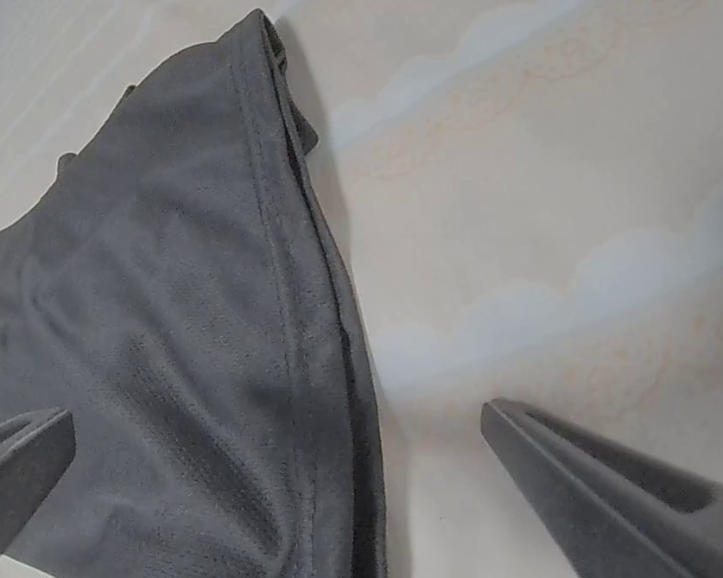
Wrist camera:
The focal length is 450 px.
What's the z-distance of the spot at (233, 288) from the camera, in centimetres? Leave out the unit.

13.5

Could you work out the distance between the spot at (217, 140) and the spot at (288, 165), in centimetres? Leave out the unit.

3.3

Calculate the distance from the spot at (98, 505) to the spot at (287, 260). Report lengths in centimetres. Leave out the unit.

12.2

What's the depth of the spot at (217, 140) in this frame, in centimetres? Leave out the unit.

14.4

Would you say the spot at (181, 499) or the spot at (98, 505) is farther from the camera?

spot at (98, 505)

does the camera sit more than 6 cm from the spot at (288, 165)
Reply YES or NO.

YES

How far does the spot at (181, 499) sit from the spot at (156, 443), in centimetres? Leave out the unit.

2.0

